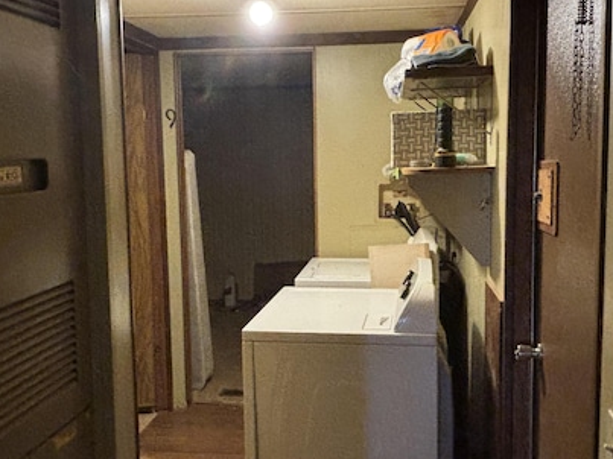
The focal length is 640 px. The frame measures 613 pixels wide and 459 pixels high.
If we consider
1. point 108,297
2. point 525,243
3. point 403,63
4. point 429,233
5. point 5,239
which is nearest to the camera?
point 5,239

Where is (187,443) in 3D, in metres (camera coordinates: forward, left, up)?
(3.48, 0.63, -1.15)

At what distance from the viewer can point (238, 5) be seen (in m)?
2.94

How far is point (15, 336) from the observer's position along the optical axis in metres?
1.07

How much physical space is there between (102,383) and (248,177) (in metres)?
5.34

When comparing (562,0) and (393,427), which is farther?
(393,427)

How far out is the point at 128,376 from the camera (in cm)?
135

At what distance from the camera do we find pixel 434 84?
8.21 ft

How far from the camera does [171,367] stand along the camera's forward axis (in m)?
3.91

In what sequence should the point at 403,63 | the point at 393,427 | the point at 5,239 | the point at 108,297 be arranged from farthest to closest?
the point at 403,63
the point at 393,427
the point at 108,297
the point at 5,239

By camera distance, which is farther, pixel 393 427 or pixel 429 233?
pixel 429 233

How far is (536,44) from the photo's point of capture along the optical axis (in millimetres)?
1765

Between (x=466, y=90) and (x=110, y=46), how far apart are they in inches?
72.5

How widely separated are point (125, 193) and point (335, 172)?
2.53 metres

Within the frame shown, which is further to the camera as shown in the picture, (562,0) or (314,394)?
(314,394)

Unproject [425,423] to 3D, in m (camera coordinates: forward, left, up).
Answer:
(2.15, -0.40, -0.65)

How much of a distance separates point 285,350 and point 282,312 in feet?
0.89

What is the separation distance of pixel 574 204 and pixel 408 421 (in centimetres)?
106

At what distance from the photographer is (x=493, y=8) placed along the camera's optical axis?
7.19 ft

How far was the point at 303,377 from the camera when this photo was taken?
221cm

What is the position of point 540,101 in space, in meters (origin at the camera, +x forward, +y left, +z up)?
(1.77, -0.65, 0.36)

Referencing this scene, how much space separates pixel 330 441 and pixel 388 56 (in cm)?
229

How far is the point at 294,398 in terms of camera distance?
221cm
